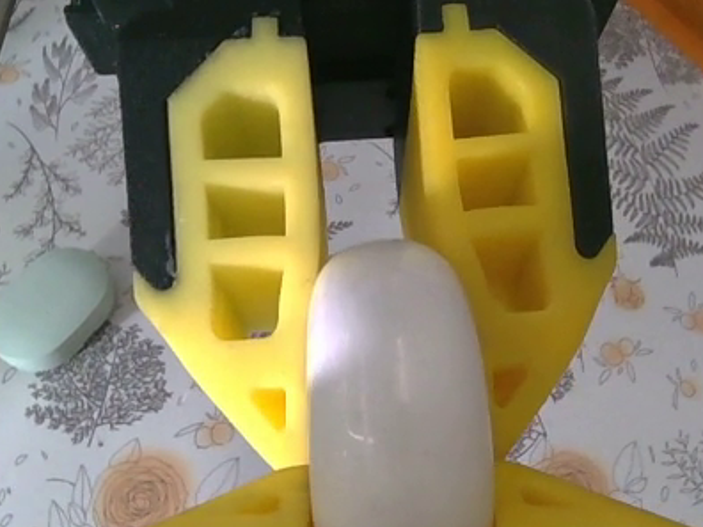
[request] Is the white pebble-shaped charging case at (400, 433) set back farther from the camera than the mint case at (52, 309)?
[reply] no
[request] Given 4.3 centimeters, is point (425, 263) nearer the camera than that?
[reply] no
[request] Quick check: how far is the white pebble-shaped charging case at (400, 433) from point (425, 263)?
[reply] about 21 millimeters
